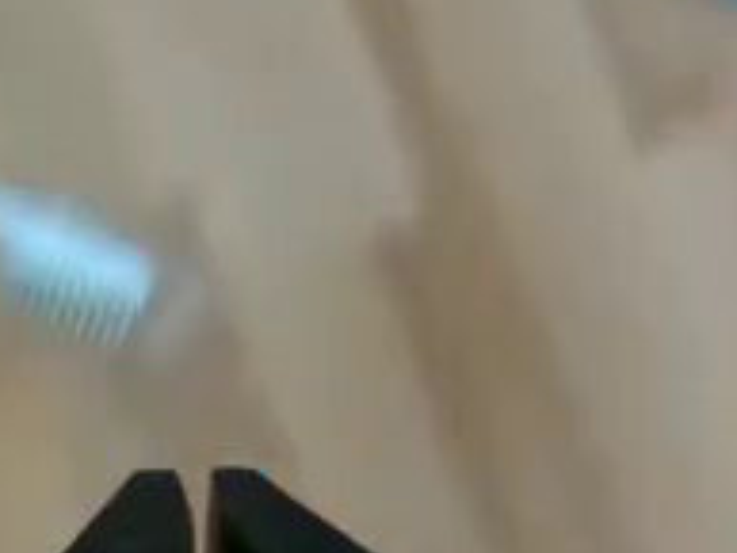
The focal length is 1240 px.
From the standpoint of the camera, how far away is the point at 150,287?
0.822 feet

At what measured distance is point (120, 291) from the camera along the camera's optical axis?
0.788ft

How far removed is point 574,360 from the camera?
26.1cm

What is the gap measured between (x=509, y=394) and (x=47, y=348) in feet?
0.305

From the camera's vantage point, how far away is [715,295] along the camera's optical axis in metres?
0.265

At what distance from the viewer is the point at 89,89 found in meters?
0.254

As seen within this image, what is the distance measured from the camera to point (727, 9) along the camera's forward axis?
0.270 m

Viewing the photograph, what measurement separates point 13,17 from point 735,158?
0.148 metres

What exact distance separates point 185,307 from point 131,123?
3.9 cm

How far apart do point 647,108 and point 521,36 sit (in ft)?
0.094

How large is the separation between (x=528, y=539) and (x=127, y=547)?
17.9 centimetres

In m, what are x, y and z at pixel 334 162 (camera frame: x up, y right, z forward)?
(0.023, -0.008, 0.259)

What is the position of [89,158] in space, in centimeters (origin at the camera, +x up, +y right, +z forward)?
(2.5, -5.7, 25.3)

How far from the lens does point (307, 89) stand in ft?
0.850

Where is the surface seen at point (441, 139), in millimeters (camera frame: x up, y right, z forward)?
(28, 13, 262)

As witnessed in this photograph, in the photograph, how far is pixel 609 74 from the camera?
266mm

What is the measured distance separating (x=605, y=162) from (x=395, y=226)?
4.3 centimetres

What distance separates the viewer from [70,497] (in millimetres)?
247
